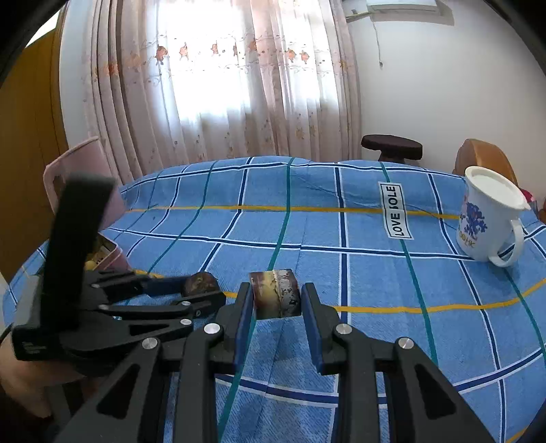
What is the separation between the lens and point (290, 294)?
0.12 metres

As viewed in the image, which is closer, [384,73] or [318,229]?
[318,229]

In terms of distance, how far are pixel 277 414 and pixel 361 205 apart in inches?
10.33

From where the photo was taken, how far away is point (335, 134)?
1.80 metres

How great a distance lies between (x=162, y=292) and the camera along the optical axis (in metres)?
0.17

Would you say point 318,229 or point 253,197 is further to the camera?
point 253,197

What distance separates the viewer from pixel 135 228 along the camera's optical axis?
1.117 feet

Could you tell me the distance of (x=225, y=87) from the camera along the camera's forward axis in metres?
1.02

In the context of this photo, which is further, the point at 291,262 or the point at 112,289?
the point at 291,262

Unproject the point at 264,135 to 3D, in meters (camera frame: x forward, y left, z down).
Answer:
(1.281, 0.072, -0.660)

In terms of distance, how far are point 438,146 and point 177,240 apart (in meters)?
2.40

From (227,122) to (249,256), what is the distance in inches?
45.18

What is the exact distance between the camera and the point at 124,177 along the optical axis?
80.3 centimetres

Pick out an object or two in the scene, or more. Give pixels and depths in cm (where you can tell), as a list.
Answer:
- white mug [488, 221]
- short cylinder [276, 293]: 12.0 cm
- pink jug [85, 160]

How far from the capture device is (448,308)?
13.6 centimetres

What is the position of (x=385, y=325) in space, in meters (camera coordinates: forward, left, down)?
(0.142, -0.090, 0.074)

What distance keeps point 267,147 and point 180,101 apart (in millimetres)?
652

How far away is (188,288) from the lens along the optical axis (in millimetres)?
177
